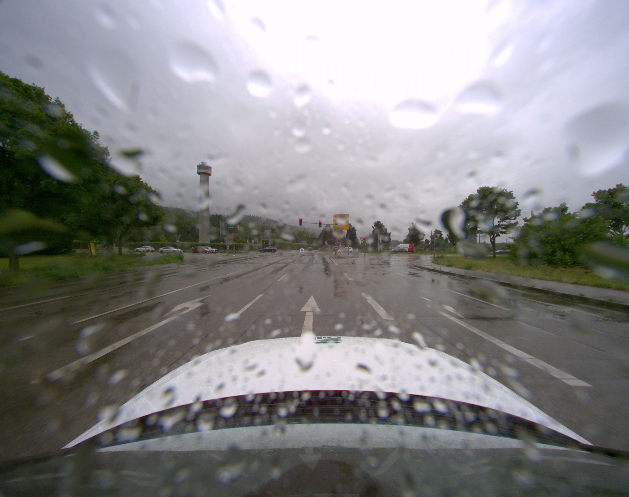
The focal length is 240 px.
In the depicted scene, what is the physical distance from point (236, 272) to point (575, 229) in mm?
28595

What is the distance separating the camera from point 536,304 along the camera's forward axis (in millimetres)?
6649

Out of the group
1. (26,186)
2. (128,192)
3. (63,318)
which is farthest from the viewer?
(128,192)

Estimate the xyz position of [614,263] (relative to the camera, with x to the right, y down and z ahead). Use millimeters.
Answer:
(24383, 1347, 19416)

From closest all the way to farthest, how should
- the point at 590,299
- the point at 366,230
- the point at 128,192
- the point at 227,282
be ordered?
the point at 590,299 < the point at 227,282 < the point at 128,192 < the point at 366,230

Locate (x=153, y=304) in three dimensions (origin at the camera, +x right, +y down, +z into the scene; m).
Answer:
(-4.49, 1.53, 6.37)

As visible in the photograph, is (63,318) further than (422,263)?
No

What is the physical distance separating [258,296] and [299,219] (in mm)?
33527

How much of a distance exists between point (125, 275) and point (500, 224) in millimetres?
40611

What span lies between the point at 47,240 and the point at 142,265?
126ft

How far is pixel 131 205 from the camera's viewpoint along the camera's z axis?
73.2 feet

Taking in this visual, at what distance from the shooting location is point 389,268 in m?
17.9

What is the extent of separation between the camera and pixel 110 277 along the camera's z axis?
515 inches

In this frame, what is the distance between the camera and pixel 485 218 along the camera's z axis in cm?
2957

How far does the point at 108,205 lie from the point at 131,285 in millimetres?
16581

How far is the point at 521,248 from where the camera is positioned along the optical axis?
23847mm

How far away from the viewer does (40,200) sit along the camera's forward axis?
46.7ft

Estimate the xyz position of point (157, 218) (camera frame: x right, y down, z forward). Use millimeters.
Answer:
(-21164, -3768, 30899)

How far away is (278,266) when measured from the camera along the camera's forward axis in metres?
17.9

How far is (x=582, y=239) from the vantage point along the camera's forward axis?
2052cm

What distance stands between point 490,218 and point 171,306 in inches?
1521

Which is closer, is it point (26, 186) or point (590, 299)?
point (590, 299)

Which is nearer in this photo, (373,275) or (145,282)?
(145,282)
